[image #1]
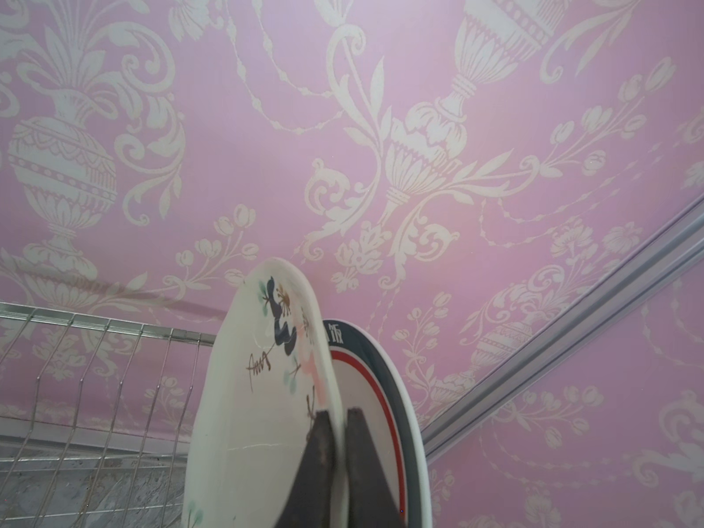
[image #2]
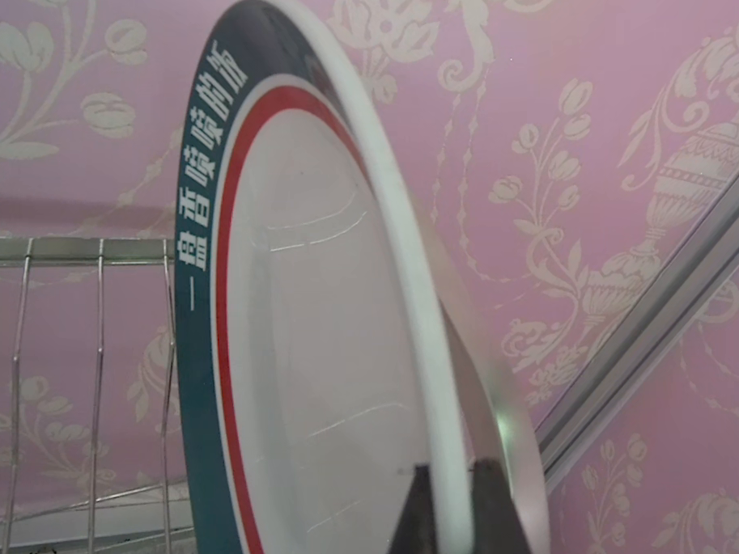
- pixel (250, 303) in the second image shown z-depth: 19.5 centimeters.
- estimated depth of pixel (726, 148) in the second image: 36.8 centimeters.
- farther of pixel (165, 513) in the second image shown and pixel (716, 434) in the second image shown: Pixel (165, 513) in the second image shown.
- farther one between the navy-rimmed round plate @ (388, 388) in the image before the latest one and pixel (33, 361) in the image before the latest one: Pixel (33, 361) in the image before the latest one.
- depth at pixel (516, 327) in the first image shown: 44.4 centimeters.
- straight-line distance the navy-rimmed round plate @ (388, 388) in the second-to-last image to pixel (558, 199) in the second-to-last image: 28.8 centimeters.
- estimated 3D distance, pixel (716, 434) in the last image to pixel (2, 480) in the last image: 55.1 centimeters.
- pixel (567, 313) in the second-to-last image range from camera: 42.9 centimeters.
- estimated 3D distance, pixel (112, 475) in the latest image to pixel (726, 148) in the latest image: 53.1 centimeters.
